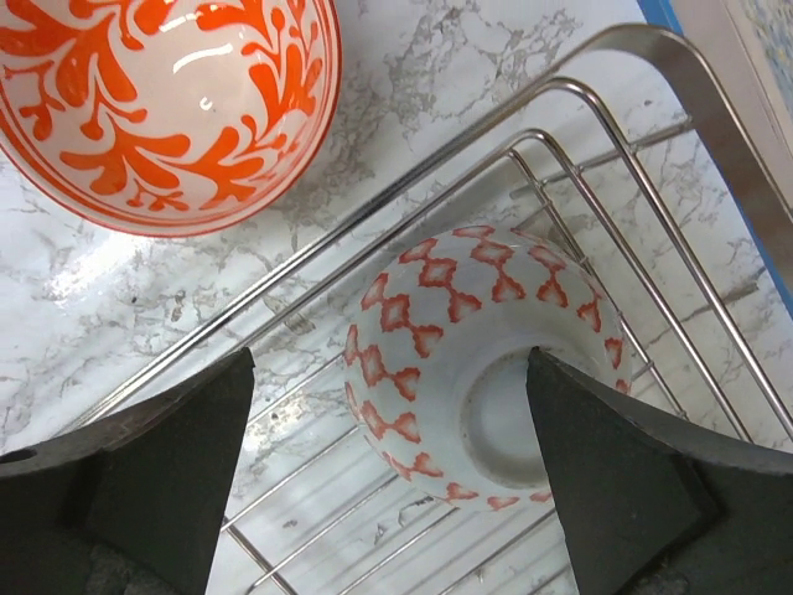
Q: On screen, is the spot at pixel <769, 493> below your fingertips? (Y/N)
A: Y.
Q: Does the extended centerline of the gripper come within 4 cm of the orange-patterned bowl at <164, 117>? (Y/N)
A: N
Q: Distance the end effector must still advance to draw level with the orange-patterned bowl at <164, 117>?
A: Estimated 10.2 cm.
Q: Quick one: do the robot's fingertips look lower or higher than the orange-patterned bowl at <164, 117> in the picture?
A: The robot's fingertips are lower in the picture.
